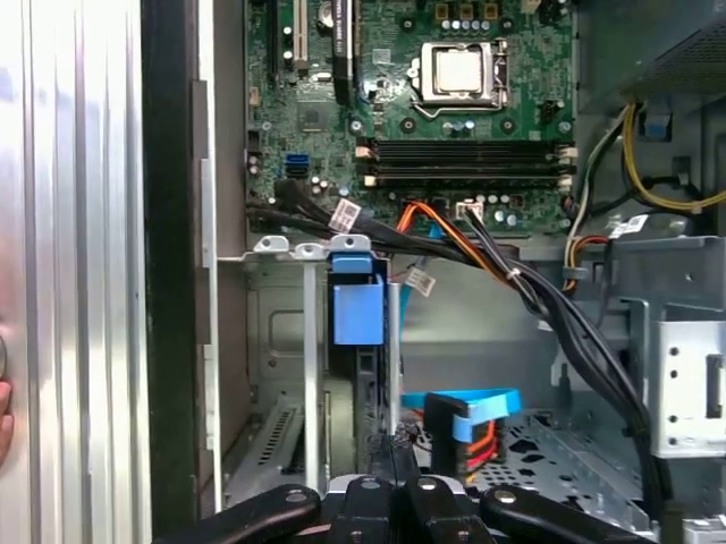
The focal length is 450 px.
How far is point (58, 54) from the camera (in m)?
0.344
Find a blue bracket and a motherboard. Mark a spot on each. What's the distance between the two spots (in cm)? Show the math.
Blue bracket: pixel (490, 405), depth ≈ 16.4 cm
Motherboard: pixel (387, 102), depth ≈ 33.2 cm
Offset across the image ≈ 17.9 cm
Depth offset = 33.2 - 16.4 = 16.8 cm
Total distance = sqrt(offset across the image^2 + depth offset^2) = sqrt(17.9^2 + 16.8^2) = 24.5 cm
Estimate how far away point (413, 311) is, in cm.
35.5
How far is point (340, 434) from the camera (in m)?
0.203
